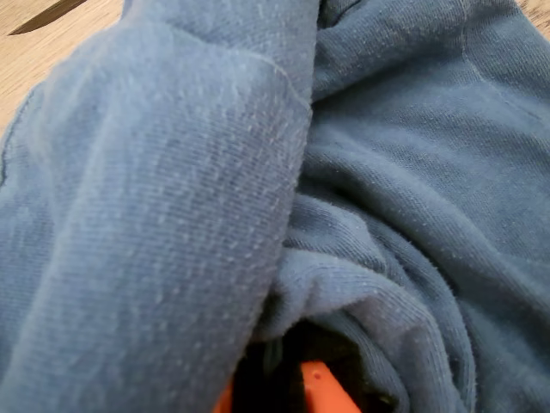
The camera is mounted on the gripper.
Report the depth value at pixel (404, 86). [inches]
4.6 inches
